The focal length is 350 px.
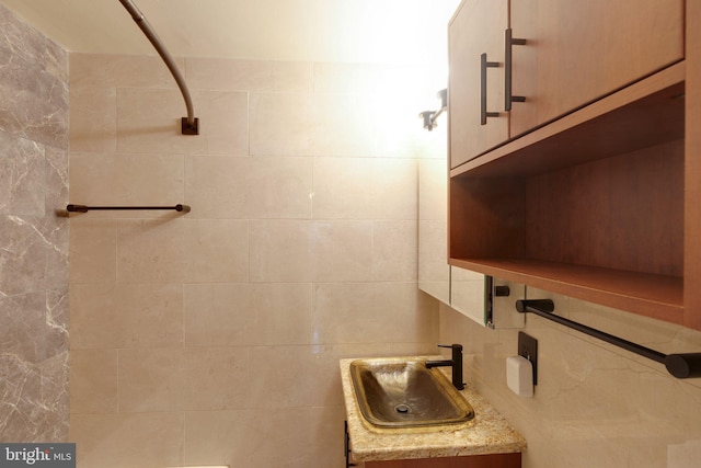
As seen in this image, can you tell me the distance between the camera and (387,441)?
3.73 feet

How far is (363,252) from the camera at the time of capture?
1825 mm

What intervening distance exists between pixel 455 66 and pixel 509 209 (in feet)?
1.50

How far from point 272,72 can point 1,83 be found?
107 cm

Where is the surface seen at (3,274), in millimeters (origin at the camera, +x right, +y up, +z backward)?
(-1385, -162, -1404)

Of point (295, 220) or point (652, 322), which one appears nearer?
point (652, 322)

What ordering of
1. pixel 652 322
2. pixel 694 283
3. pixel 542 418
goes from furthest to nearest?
pixel 542 418, pixel 652 322, pixel 694 283

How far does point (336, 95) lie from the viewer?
1807 millimetres

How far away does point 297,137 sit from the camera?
1.79m

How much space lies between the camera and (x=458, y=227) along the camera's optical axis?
1.07 m

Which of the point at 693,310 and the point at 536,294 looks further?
the point at 536,294

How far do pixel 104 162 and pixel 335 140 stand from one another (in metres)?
1.14

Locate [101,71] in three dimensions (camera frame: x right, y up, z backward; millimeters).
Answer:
(-1224, 796, -1727)

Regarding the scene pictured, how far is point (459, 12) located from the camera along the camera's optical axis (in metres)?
0.98

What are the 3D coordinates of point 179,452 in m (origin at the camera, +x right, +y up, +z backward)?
(-0.85, -1.08, -1.74)

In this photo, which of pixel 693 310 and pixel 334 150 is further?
pixel 334 150

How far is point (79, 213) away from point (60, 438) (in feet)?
3.52

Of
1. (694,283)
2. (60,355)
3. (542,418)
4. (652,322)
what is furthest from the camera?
(60,355)

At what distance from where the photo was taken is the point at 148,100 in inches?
68.6

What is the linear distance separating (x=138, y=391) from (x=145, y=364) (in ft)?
0.44

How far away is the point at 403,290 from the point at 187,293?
1.09m

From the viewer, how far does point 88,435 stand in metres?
1.71

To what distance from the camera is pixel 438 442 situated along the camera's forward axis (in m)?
1.13
